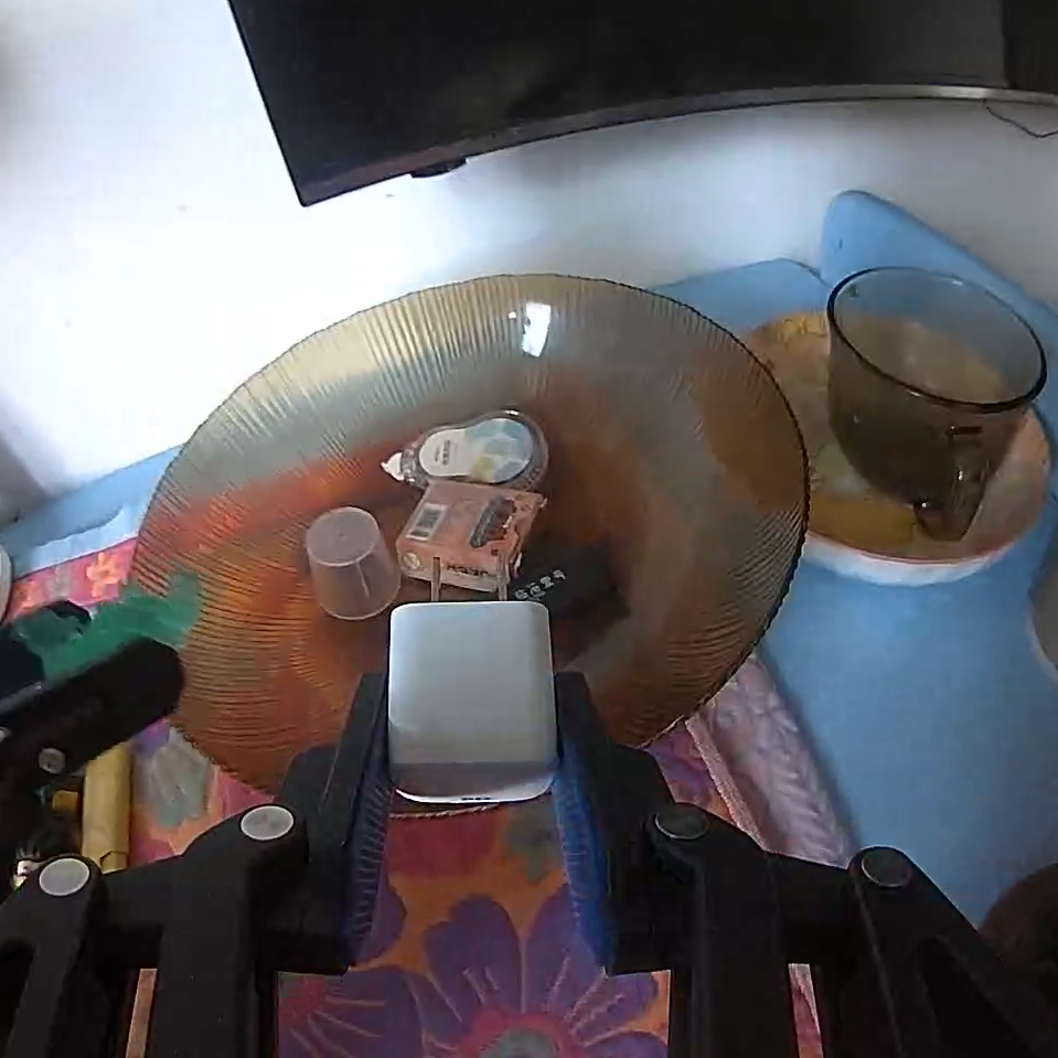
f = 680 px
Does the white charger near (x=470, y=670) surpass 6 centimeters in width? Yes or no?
no

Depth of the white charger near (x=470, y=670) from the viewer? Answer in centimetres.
roughly 10.2 centimeters

